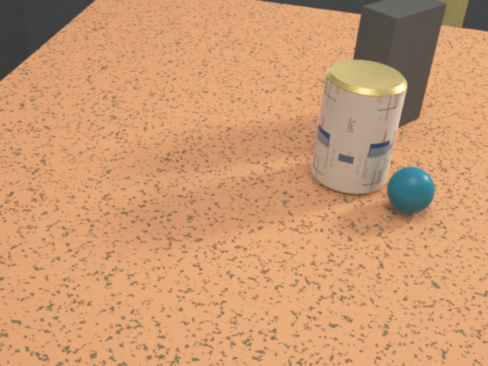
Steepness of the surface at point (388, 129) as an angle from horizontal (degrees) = 90
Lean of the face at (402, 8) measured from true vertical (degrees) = 90
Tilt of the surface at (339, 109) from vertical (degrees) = 0
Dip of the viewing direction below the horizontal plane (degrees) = 32
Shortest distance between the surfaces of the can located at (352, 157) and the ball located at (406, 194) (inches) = 0.5
